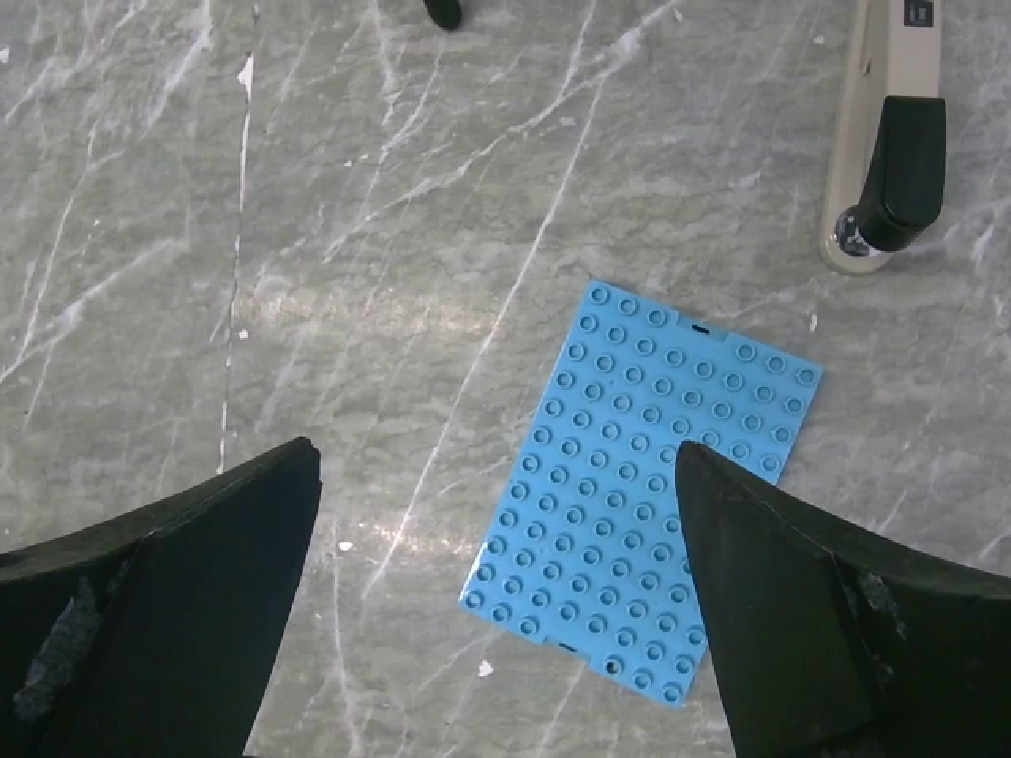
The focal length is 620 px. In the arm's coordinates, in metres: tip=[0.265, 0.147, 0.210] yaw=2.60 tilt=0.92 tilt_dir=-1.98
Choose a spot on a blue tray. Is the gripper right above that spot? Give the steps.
Blue tray: pixel (640, 521)
Spot straight below the gripper: (570, 422)
Error right in the picture ~ 0.036 m
Error up in the picture ~ -0.051 m
Picture right, in the arm's axes = (cos(yaw), sin(yaw)) = (cos(2.60), sin(2.60)) = (-0.857, 0.516)
Picture up, in the arm's axes = (-sin(yaw), cos(yaw)) = (-0.516, -0.857)
Move = error right * picture right + error up * picture up = 0.036 * (-0.857, 0.516) + (-0.051) * (-0.516, -0.857) = (-0.005, 0.062) m
Goal = tip + move = (0.265, 0.147) + (-0.005, 0.062) = (0.260, 0.209) m
Distance to move = sqrt((-0.005)**2 + 0.062**2) = 0.062 m
Lined up (within 0.02 m)? 0.062 >= 0.02, so no
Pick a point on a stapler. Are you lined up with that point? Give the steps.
Stapler: pixel (885, 142)
Spot straight below the gripper: (570, 422)
Error right in the picture ~ 0.145 m
Error up in the picture ~ 0.127 m
Picture right, in the arm's axes = (cos(yaw), sin(yaw)) = (cos(2.60), sin(2.60)) = (-0.857, 0.516)
Picture up, in the arm's axes = (-sin(yaw), cos(yaw)) = (-0.516, -0.857)
Move = error right * picture right + error up * picture up = 0.145 * (-0.857, 0.516) + 0.127 * (-0.516, -0.857) = (-0.190, -0.034) m
Goal = tip + move = (0.265, 0.147) + (-0.190, -0.034) = (0.075, 0.113) m
Distance to move = sqrt((-0.190)**2 + (-0.034)**2) = 0.193 m
Lined up (within 0.02 m)? 0.193 >= 0.02, so no
